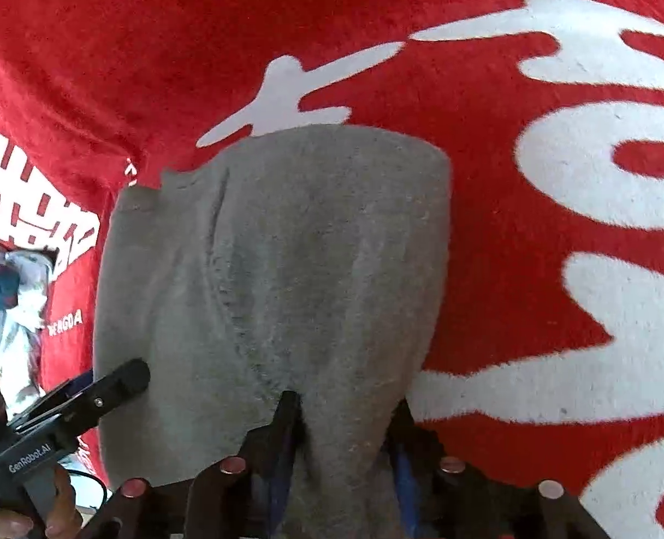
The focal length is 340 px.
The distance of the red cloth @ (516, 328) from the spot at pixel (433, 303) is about 1.4 inches.
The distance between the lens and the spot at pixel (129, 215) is 8.5 inches.
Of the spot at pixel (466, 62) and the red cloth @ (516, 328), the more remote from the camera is the spot at pixel (466, 62).
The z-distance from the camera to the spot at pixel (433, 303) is 4.2 inches.
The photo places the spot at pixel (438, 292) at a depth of 4.3 inches.
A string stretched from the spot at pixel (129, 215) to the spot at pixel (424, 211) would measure 8.4 inches.
